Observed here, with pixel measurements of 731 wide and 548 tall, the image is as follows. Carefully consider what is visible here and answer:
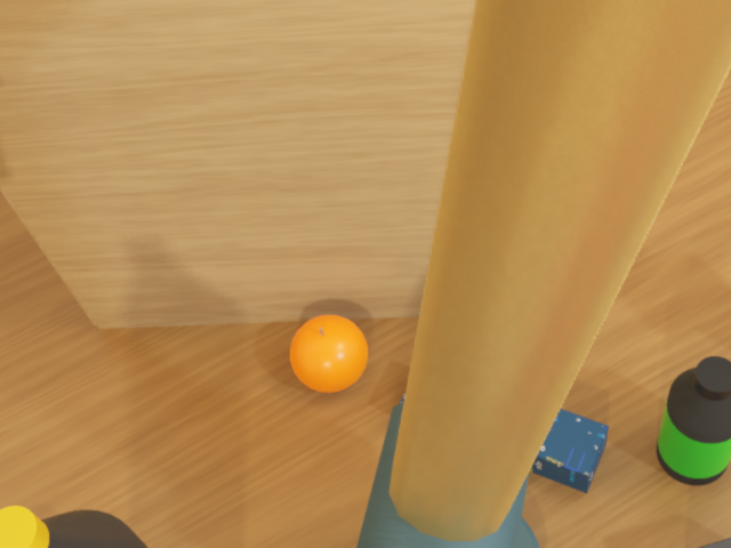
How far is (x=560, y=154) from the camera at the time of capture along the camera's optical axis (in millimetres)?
273

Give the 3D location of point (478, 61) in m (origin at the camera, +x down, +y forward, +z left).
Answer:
(-0.062, 0.278, -0.033)

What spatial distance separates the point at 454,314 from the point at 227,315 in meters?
0.573

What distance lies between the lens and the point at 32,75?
67.8 cm

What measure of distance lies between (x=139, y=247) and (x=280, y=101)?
22.6 centimetres

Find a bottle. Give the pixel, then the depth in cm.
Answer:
(703, 421), 69.5 cm

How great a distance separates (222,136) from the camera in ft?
2.355

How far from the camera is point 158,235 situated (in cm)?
82.2

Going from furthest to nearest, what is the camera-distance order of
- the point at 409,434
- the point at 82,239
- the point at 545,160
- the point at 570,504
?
the point at 82,239, the point at 570,504, the point at 409,434, the point at 545,160

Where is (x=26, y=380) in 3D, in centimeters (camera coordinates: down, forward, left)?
(10.1, 92.8, 32.1)

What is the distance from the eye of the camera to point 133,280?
0.879 metres

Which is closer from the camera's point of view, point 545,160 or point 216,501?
point 545,160

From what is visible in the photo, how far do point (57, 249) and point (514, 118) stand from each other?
2.137 feet

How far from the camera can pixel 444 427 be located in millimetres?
446

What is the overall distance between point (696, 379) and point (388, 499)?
251mm

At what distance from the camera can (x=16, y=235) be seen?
1038 millimetres

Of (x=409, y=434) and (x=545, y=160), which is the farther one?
(x=409, y=434)

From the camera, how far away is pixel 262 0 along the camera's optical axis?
613 mm
